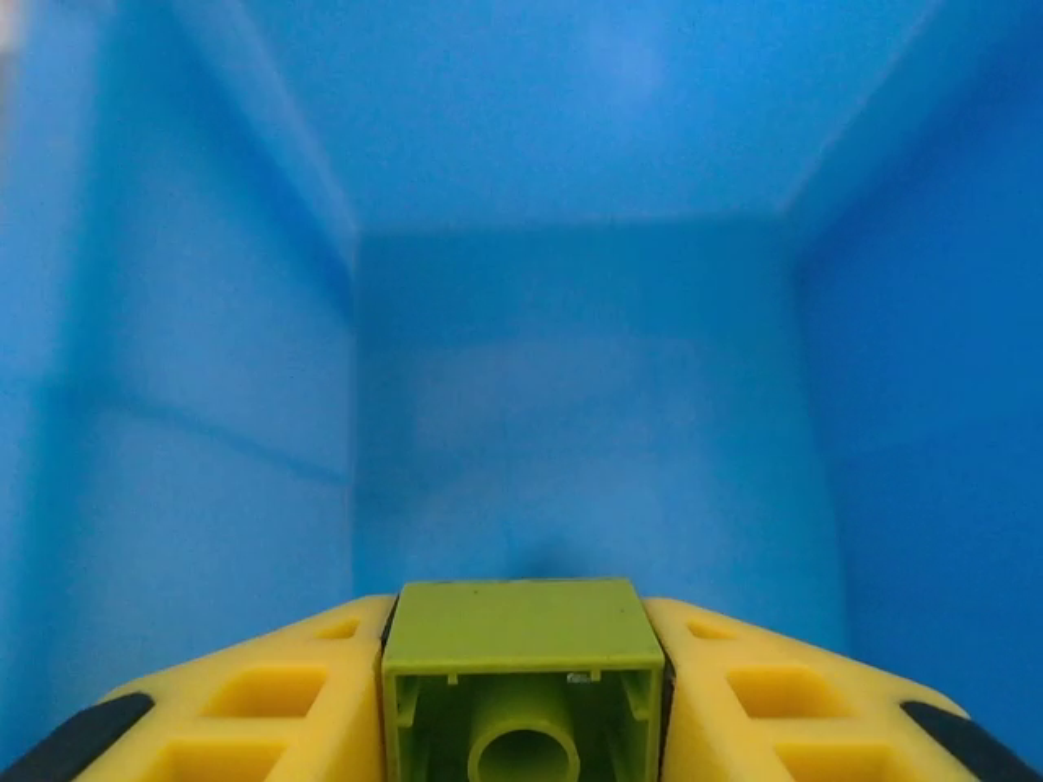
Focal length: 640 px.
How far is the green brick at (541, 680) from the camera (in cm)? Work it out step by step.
Real size ≈ 3.1 cm
Endpoints: (383, 680), (660, 680)
Size in pixels = 660 − 383 = 277 px
Distance from the camera = focal length × real size / size in pixels = 640 × 3.1 / 277 = 7.2 cm
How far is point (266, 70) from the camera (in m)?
0.119
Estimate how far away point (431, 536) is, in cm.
16.7
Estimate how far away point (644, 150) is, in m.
0.152
